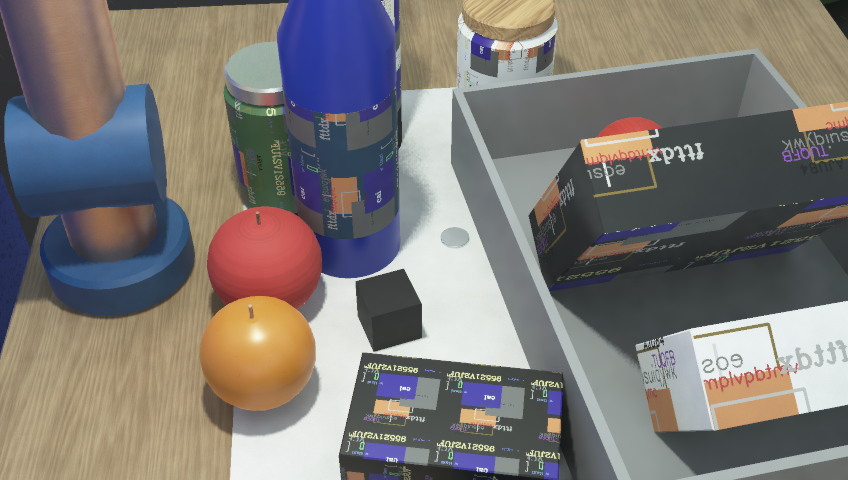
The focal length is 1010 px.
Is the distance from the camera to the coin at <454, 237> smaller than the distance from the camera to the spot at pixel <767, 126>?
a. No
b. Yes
a. No
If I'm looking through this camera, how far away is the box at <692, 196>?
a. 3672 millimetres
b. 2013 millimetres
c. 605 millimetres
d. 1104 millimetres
c. 605 millimetres
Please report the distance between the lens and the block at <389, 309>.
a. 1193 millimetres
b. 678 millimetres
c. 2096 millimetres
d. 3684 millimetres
b. 678 millimetres
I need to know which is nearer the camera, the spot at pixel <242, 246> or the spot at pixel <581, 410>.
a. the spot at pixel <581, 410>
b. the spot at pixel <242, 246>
a. the spot at pixel <581, 410>
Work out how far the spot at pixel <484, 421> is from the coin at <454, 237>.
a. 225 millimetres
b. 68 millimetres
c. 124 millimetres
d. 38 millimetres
a. 225 millimetres
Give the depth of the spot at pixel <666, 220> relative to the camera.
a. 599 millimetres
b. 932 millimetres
a. 599 millimetres
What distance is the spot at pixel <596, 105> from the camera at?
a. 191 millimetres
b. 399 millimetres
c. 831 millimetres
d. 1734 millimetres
c. 831 millimetres
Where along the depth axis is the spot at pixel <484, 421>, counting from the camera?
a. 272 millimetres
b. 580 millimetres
b. 580 millimetres
